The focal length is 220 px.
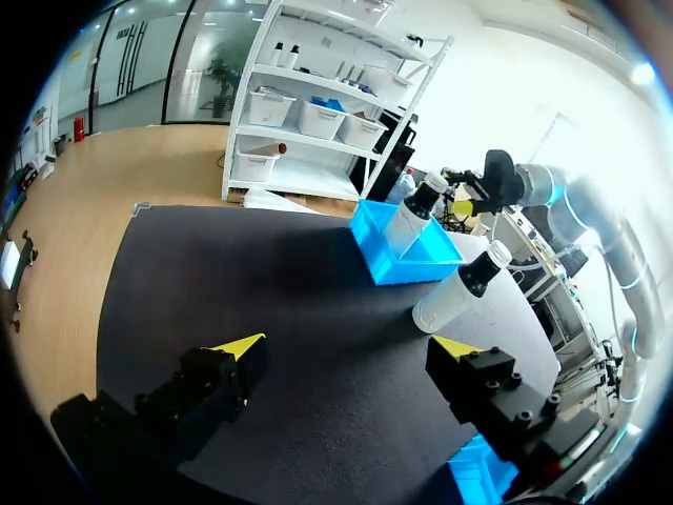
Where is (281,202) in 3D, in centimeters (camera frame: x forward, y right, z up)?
(148.7, -46.0, 38.3)

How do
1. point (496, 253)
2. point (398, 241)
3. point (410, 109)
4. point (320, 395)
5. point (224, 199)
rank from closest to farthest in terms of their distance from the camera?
point (320, 395) → point (496, 253) → point (398, 241) → point (410, 109) → point (224, 199)

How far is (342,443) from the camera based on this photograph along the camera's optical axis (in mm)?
195

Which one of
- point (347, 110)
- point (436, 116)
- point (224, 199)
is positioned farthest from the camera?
point (436, 116)

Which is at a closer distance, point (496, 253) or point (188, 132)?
point (496, 253)

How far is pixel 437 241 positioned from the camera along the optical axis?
52.1 centimetres

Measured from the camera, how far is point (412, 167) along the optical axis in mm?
2244

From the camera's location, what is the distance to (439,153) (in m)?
2.17

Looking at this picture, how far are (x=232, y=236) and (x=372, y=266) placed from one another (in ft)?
0.84

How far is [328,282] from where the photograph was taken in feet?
1.18

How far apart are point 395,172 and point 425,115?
76.2 cm

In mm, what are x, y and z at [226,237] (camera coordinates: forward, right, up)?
(334, -202, 33)

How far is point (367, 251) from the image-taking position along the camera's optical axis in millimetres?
418

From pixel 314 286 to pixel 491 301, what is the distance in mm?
526

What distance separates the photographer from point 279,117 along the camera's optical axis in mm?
1170

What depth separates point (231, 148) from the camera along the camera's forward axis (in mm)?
1192

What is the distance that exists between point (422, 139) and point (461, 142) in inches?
20.79

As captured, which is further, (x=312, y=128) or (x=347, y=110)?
(x=347, y=110)

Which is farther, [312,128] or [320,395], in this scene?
[312,128]

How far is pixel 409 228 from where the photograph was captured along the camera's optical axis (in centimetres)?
37.9

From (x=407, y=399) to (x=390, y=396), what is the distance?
1.18 inches

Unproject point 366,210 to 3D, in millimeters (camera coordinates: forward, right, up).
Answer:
(418, 38, 88)

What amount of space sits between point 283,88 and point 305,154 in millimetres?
669
